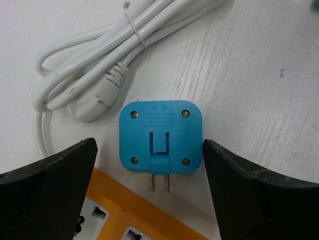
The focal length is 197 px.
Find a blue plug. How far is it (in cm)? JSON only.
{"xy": [160, 142], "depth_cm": 15.0}
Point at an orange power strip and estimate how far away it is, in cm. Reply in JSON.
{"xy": [125, 215], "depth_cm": 13.9}
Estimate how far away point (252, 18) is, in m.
0.154
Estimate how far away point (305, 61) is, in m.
0.147
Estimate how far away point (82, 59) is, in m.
0.135
